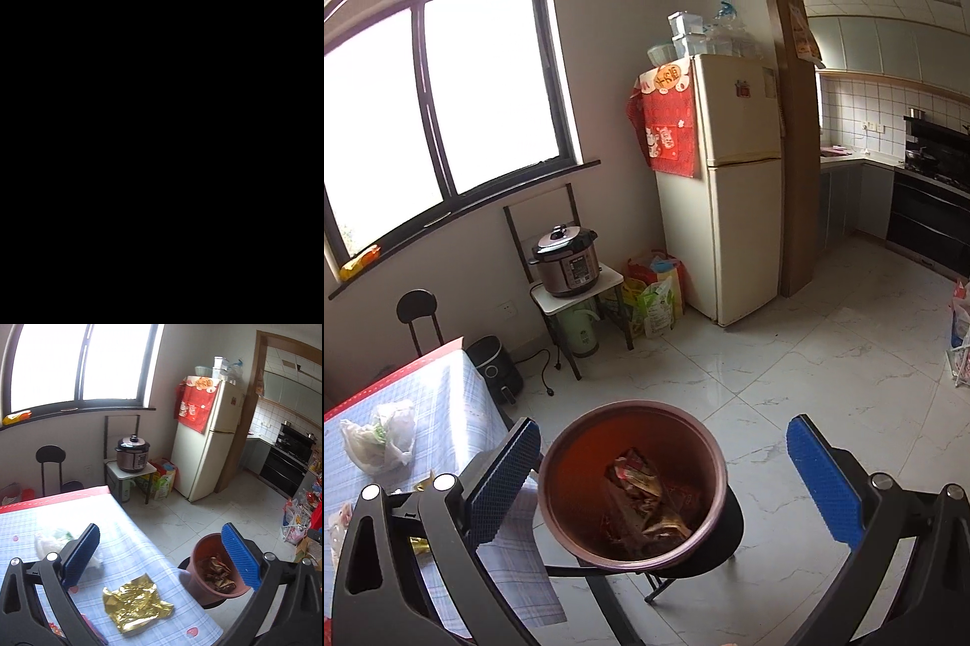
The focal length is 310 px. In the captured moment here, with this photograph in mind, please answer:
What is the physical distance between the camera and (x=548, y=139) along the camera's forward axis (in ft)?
4.614

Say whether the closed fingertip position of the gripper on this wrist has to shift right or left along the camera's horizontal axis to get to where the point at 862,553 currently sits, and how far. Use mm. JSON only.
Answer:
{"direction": "right", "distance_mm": 37}

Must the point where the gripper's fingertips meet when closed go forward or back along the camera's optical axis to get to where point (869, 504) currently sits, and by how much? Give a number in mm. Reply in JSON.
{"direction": "back", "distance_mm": 74}

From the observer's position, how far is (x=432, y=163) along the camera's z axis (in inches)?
42.68

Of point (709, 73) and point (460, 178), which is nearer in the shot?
point (709, 73)

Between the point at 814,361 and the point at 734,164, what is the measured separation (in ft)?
3.293

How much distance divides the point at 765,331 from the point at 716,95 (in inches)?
47.38

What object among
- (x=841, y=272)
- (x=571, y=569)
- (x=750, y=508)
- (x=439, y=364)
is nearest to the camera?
(x=571, y=569)

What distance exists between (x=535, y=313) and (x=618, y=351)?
0.522 m

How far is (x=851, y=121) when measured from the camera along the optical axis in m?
2.140

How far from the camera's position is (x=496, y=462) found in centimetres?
8.1

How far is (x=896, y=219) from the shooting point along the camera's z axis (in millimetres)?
1919

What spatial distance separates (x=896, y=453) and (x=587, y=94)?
2.190 m

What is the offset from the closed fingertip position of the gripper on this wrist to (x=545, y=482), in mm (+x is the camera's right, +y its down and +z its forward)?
(-152, 183, 246)

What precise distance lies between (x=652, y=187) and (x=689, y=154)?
20.25 inches

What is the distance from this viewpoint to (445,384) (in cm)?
52.0

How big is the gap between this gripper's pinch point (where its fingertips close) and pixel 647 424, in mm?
360

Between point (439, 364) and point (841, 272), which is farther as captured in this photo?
point (841, 272)

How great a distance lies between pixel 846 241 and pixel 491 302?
9.362 ft

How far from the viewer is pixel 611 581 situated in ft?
2.398

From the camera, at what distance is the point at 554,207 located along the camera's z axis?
1449mm

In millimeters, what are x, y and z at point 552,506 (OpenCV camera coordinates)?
(-132, 249, 350)

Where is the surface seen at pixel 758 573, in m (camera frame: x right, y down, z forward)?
(0.343, 0.790, 0.676)

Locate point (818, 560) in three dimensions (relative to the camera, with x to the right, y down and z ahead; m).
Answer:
(0.550, 0.772, 0.645)

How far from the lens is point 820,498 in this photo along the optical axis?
7.4cm

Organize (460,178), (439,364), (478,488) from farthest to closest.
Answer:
(460,178) > (439,364) > (478,488)
